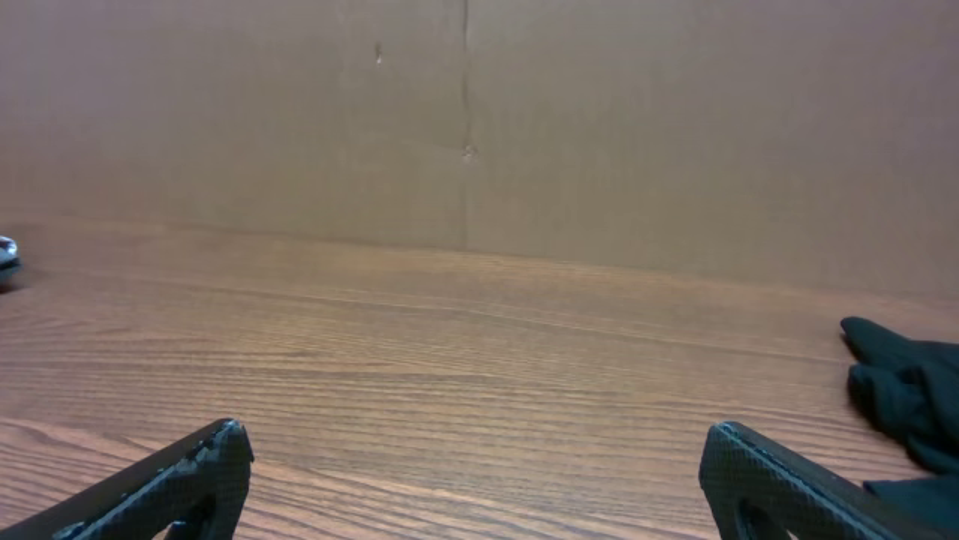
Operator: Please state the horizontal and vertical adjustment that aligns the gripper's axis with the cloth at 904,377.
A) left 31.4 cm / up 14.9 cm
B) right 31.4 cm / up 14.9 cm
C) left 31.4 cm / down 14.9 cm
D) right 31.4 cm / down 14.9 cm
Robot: D)
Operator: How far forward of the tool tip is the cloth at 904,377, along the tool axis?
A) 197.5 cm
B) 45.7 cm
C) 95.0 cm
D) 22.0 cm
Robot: D)
